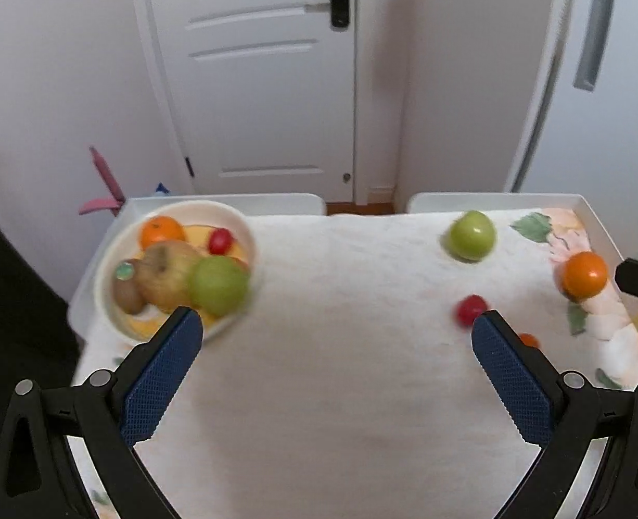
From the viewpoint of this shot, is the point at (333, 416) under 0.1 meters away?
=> nope
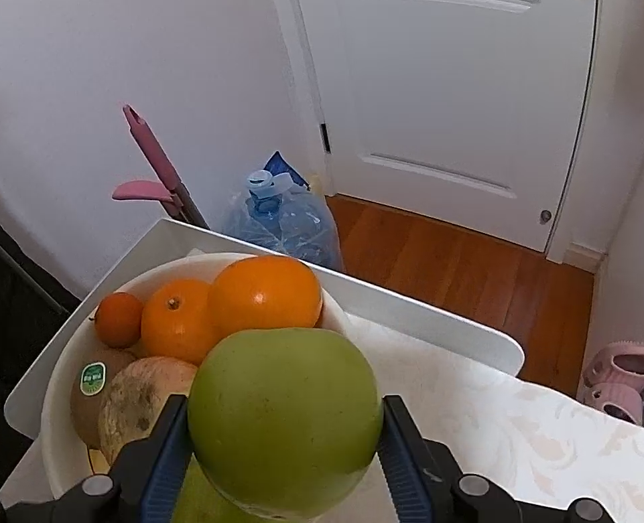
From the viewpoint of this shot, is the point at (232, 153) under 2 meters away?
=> yep
